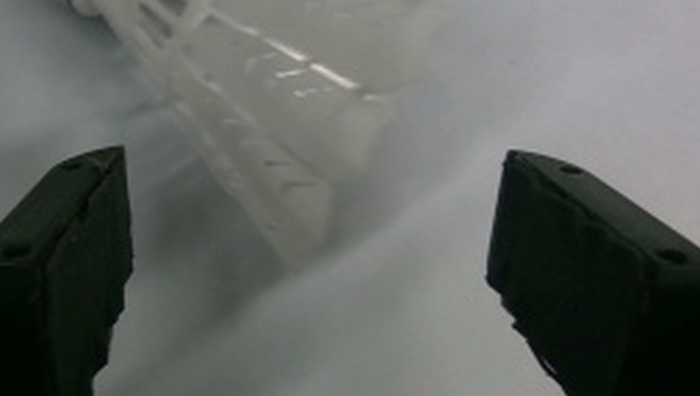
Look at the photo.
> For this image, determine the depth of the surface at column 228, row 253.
Maybe 12.4 cm.
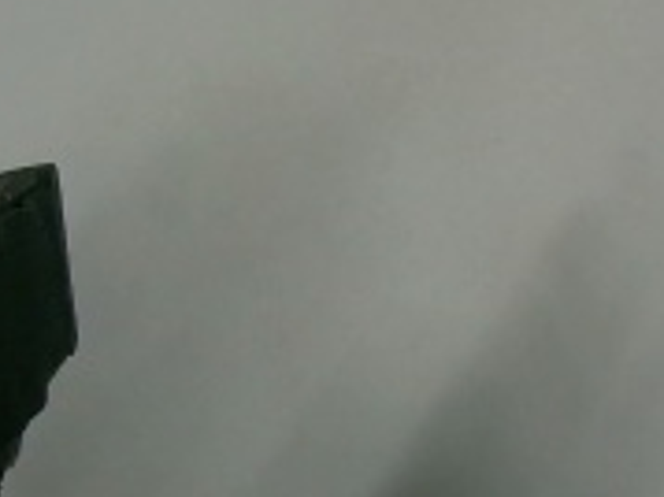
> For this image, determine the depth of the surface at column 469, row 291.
Maybe 16.2 cm.
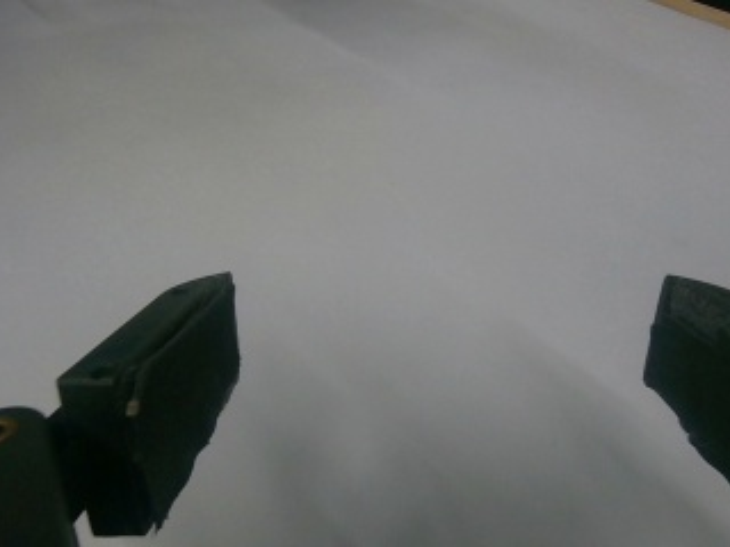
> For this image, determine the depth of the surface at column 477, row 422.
Maybe 14.6 cm.
